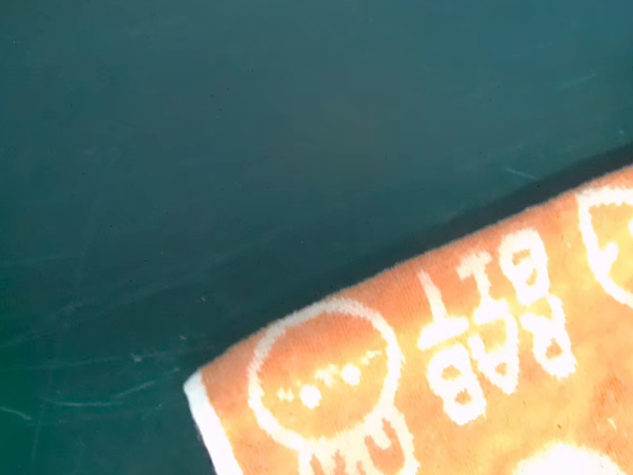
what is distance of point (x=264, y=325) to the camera 19.6 cm, roughly.
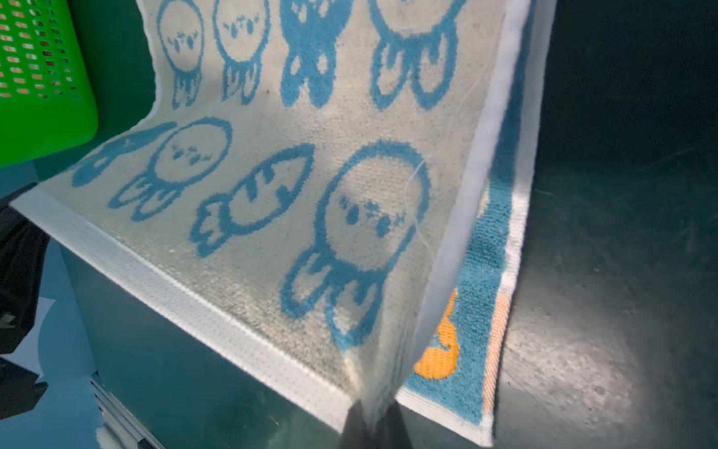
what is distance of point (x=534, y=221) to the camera 12.8 cm, roughly.
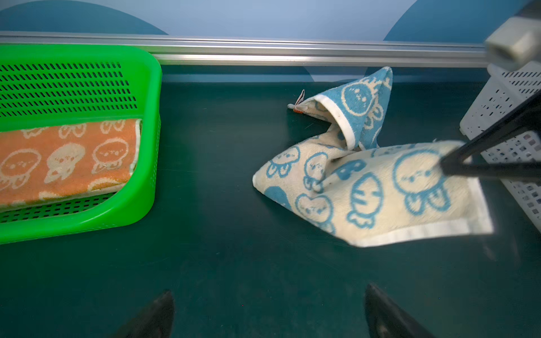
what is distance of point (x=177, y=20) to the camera 32.9 cm, roughly.
